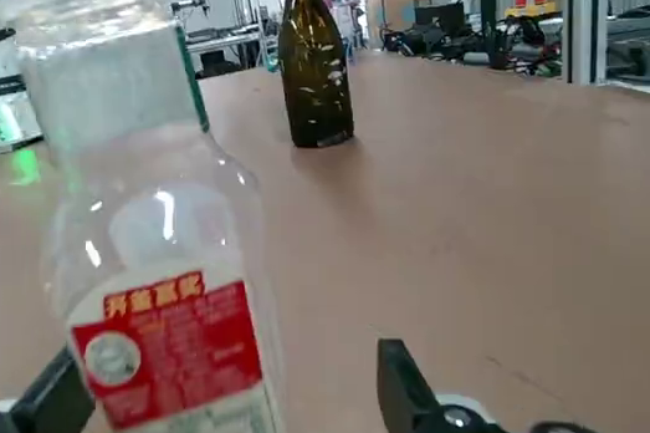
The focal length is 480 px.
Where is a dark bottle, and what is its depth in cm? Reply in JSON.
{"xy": [312, 59], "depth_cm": 59.5}
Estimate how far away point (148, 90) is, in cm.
11.7
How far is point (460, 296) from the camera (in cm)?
27.9
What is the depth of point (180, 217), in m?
0.119
